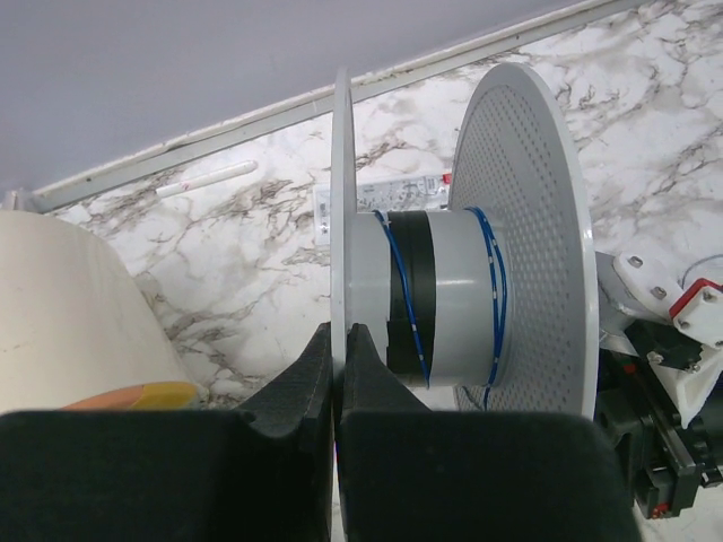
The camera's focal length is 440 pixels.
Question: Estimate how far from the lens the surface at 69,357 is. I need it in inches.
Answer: 11.1 in

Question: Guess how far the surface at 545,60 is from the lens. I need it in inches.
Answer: 21.3 in

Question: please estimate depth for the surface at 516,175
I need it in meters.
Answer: 0.155 m

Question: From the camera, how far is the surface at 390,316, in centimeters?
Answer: 16.9 cm

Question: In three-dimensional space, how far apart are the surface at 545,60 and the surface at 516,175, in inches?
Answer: 18.9 in

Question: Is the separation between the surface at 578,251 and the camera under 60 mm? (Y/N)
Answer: N

